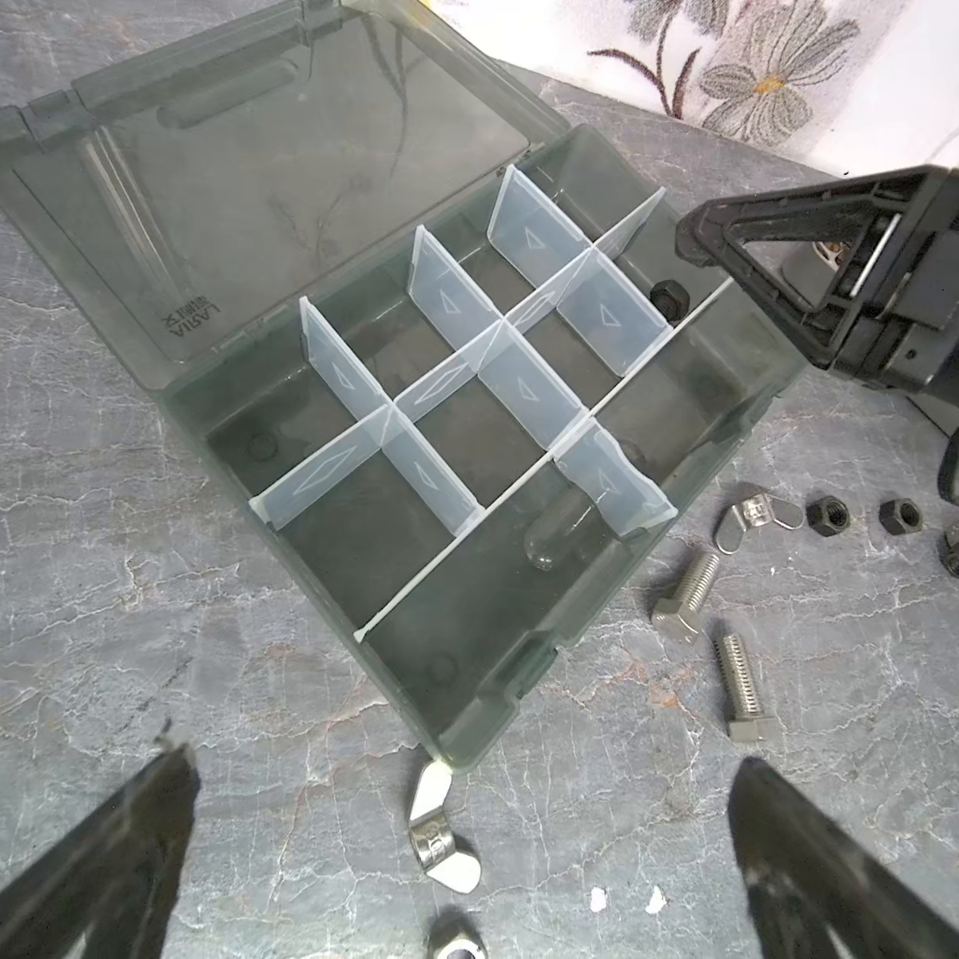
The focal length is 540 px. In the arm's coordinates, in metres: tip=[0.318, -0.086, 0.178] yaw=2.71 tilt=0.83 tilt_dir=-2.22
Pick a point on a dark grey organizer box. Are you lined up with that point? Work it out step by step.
Dark grey organizer box: pixel (340, 237)
Where the gripper would land if lowered straight down: (372, 717)
Gap right in the image ≈ -0.032 m
Gap up in the image ≈ 0.253 m
Image right, in the arm's axes = (cos(yaw), sin(yaw)) = (cos(2.71), sin(2.71)) = (-0.908, 0.418)
Image up, in the arm's axes = (-sin(yaw), cos(yaw)) = (-0.418, -0.908)
Move = gap right × image right + gap up × image up = -0.032 × (-0.908, 0.418) + 0.253 × (-0.418, -0.908) = (-0.077, -0.243) m
Goal = tip + move = (0.318, -0.086) + (-0.077, -0.243) = (0.241, -0.329) m
Distance to move = √((-0.077)² + (-0.243)²) = 0.255 m
Lined up (within 0.02 m)? 0.255 ≥ 0.02, so no
